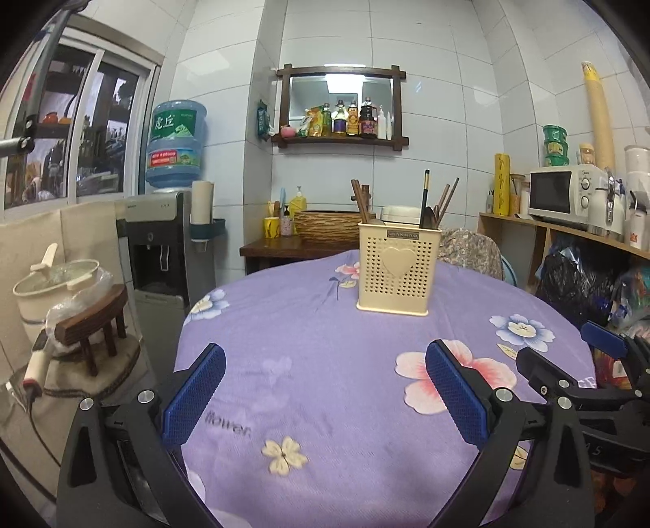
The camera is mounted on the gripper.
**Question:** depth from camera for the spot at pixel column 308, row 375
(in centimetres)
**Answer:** Roughly 27cm from the viewpoint.

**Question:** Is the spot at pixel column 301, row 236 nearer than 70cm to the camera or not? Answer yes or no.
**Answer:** No.

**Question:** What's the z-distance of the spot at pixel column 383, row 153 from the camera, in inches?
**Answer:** About 51in from the camera.

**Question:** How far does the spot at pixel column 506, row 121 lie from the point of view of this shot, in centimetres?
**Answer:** Roughly 107cm from the viewpoint.

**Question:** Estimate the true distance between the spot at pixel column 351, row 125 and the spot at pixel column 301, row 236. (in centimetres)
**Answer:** Around 69cm, point to point.

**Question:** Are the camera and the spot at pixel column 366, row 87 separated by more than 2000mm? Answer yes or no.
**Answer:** No.

